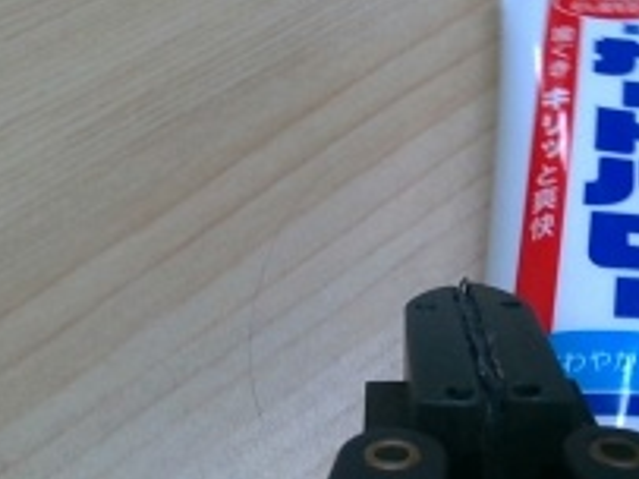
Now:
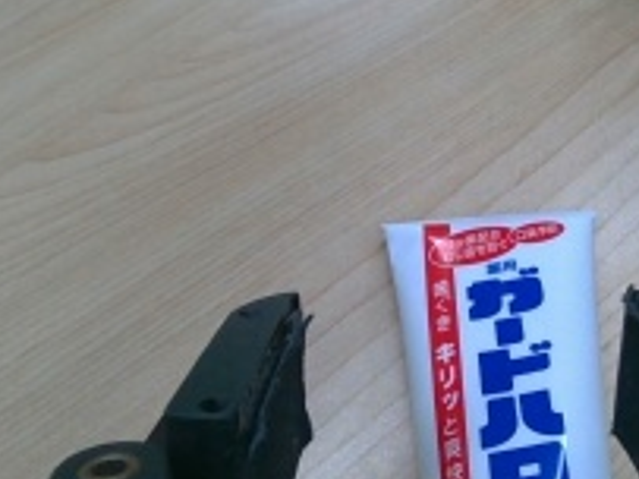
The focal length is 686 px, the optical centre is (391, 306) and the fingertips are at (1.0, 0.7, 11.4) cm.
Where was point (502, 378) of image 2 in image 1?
[622, 139]
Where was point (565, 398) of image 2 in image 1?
out of view
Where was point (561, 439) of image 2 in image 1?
out of view
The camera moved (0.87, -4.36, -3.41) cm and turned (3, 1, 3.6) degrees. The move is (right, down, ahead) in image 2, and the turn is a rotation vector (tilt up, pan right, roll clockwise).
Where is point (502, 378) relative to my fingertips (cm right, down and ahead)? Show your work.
Match in image 1: (622, 139)
Lens distortion: small
With the camera's turn undone = (622, 139) rotated by (-3, -1, -3.6) degrees = (597, 164)
Disparity in y = 164 - 378 = -214 px
Pixels from centre = 164 - 306 = -142 px
Depth = (focal length * move down - pixels from centre * move ahead) / disparity = (686 * (-4.36) - (-142) * (-3.41)) / (-214) = (-2990.96 - 484.22) / (-214) = -3475.18 / (-214) = 16.2 cm
Right of the camera = (x - centre x) * depth / focal length = (502 - 391) * 16.2 / 686 = 2.6 cm
Down from the camera = (y - centre y) * depth / focal length = (378 - 306) * 16.2 / 686 = 1.7 cm
Offset = (right, down, depth) - fingertips = (2.6, 1.7, 16.2) - (1.0, 0.7, 11.4) = (1.6, 1.0, 4.8) cm
If I closed now, would that point be between the fingertips? no
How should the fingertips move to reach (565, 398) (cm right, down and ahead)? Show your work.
Match in image 1: out of view, so can't triangulate
Depth by eye: about 17.0 cm
Right of the camera = (x - centre x) * depth / focal length = (565 - 391) * 17.0 / 686 = 4.3 cm
Down from the camera = (y - centre y) * depth / focal length = (398 - 306) * 17.0 / 686 = 2.3 cm
Offset = (right, down, depth) - fingertips = (4.3, 2.3, 17.0) - (1.0, 0.7, 11.4) = (3.3, 1.6, 5.6) cm
If I closed now, would that point be between the fingertips? no
